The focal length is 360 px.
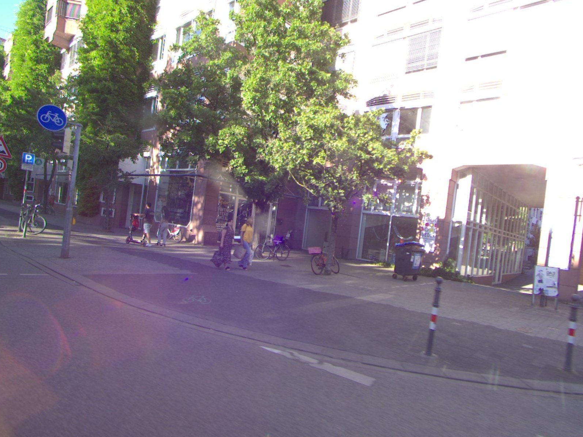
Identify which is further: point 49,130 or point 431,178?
point 431,178

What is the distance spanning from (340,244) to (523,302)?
9.67 metres

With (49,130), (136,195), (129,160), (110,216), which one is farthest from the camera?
(136,195)

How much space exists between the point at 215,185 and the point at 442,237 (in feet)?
36.0

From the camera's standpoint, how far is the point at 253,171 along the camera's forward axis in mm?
12837

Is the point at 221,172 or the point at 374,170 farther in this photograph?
the point at 221,172

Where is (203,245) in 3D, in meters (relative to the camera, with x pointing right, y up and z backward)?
(-4.17, -1.24, -17.28)

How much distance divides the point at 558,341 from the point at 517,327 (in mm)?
847

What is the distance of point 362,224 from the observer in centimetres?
2014

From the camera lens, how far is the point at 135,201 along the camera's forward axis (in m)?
23.2

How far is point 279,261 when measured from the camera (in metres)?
15.8

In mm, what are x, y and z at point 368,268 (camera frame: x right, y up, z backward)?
(3601, -2256, -16548)

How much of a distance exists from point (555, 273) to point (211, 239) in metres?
13.8

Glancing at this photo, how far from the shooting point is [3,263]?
800 cm

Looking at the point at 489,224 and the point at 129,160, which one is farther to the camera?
the point at 129,160

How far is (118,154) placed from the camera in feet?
57.1

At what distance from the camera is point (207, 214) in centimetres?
1763

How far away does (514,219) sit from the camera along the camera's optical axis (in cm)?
2344

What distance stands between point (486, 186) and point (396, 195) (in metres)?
5.71

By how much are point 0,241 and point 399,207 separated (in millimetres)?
16685

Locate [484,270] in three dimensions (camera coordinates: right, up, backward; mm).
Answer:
(10471, -2731, -19054)

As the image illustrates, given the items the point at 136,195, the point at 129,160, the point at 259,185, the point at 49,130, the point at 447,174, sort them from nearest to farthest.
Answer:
the point at 49,130, the point at 259,185, the point at 447,174, the point at 129,160, the point at 136,195

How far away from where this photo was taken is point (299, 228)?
22.6m
